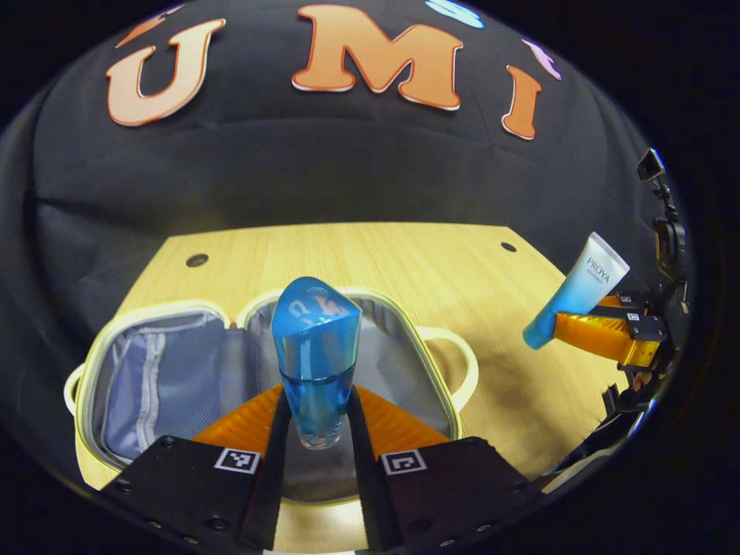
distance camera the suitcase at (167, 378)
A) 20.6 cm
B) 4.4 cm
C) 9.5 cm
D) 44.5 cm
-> A)
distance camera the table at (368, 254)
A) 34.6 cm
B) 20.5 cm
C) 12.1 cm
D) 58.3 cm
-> D)
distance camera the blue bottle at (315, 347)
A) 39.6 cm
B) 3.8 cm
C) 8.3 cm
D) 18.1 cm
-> C)
